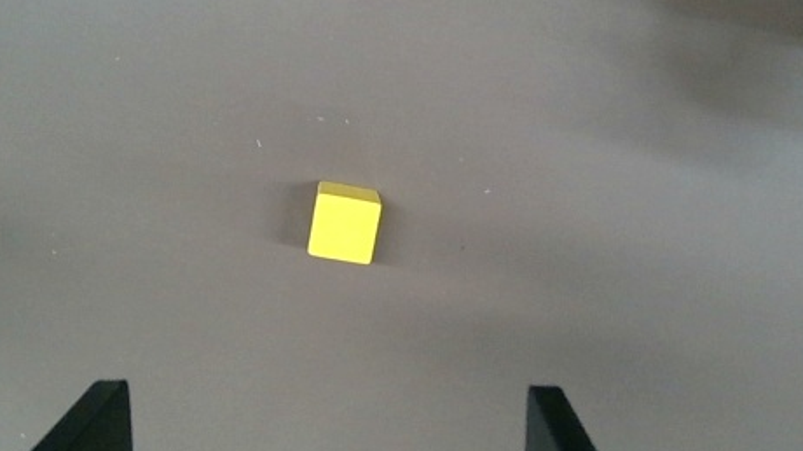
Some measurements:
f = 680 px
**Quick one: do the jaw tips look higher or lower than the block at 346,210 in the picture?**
In the picture, the jaw tips appear lower than the block at 346,210.

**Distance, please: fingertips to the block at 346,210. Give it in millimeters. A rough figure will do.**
Around 355mm to the block at 346,210.

